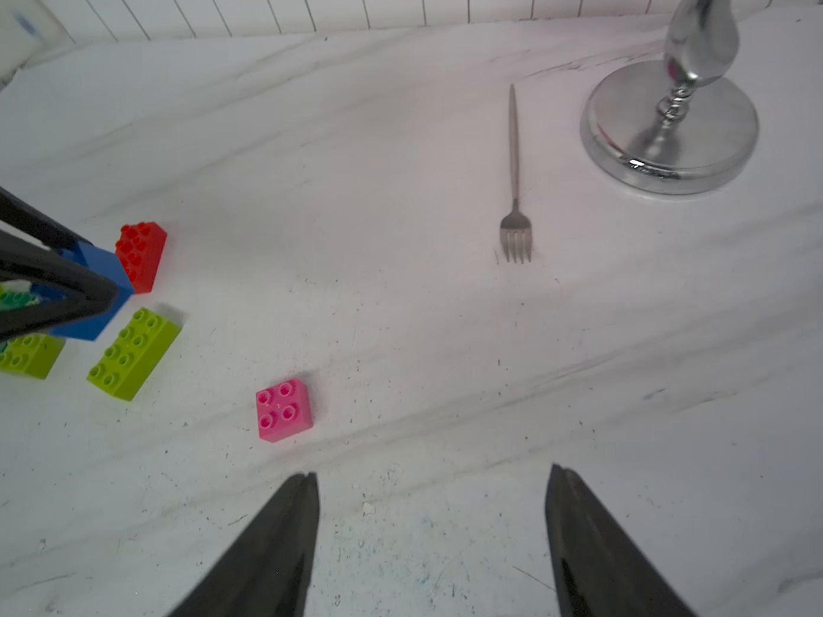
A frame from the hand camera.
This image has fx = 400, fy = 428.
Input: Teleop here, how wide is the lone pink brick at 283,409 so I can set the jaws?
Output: Roughly 0.038m.
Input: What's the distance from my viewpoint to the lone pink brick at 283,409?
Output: Maybe 0.280m.
